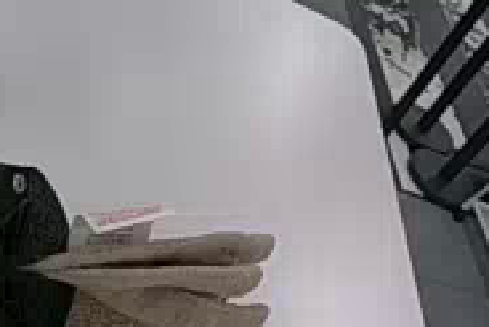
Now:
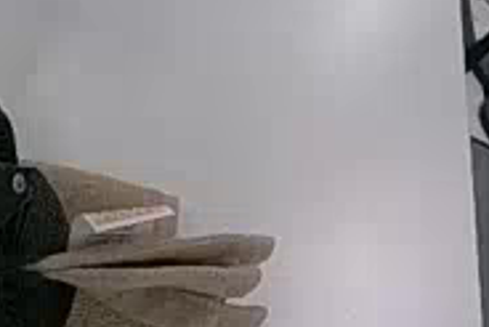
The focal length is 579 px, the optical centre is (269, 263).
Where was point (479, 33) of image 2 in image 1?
[396, 96]
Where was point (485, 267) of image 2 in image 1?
[435, 309]
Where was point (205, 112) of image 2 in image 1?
[160, 176]
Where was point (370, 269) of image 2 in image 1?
[324, 297]
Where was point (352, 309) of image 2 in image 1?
out of view
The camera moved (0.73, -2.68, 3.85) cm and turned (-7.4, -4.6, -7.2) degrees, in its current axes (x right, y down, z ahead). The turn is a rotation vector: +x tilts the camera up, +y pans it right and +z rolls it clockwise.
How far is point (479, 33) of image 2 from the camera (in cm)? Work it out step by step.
Match in image 1: (396, 96)
Lens distortion: small
Corrected for the turn = (396, 96) rotated by (7.4, 4.6, 7.2) degrees = (479, 28)
Parallax in y = 28 - 33 = -5 px, too small to triangulate
Depth ≈ 241.4 cm
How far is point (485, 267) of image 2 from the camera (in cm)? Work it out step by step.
Match in image 1: (435, 309)
Lens distortion: small
Corrected for the turn = (435, 309) rotated by (7.4, 4.6, 7.2) degrees = (483, 258)
Parallax in y = 258 - 267 = -9 px, too small to triangulate
Depth ≈ 174.8 cm
